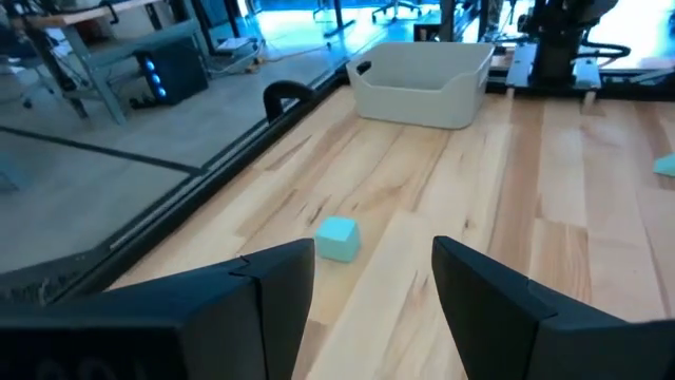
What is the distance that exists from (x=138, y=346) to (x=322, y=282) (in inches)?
10.98

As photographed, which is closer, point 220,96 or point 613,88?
point 613,88

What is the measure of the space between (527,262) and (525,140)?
210 mm

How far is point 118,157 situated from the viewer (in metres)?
2.385

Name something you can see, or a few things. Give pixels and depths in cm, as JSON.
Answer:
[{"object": "cyan cube", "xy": [338, 238], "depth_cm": 30.6}]

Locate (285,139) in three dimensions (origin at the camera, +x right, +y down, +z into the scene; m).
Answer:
(-0.086, -0.083, 0.528)

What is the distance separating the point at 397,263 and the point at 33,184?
2.847 metres

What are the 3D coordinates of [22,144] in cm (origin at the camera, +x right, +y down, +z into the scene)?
(-263.5, -40.9, 280.1)

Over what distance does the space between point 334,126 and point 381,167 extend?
0.465 feet

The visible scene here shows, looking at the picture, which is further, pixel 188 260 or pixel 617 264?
pixel 188 260

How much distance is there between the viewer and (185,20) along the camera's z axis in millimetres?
3434

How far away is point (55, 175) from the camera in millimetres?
2297

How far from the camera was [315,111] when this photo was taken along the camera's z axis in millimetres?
595

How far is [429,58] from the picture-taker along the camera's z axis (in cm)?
55.6

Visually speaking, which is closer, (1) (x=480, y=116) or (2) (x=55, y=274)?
(1) (x=480, y=116)

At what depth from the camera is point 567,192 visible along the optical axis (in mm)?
355

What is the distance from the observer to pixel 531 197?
14.03 inches

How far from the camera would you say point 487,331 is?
0.239 ft
